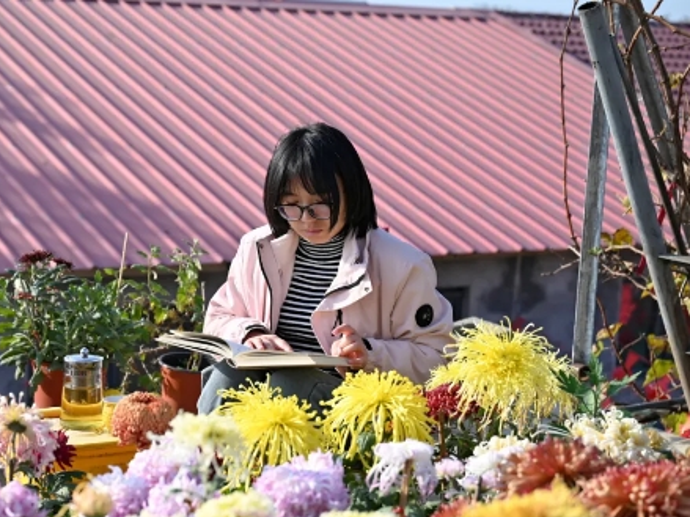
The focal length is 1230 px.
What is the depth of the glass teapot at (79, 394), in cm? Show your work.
Edges: (82, 347), (82, 430)
True span ~ 24.7 cm
Apparent span = 430 - 347 = 83 px
Distance from the camera = focal length * true span / apparent span = 1230 * 24.7 / 83 = 366.0 cm
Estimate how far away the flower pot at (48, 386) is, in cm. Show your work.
Edges: (44, 364), (40, 408)
True span ~ 15.7 cm
Apparent span = sqrt((44 - 40)**2 + (408 - 364)**2) = 44 px
Distance from the camera = focal length * true span / apparent span = 1230 * 15.7 / 44 = 438.9 cm
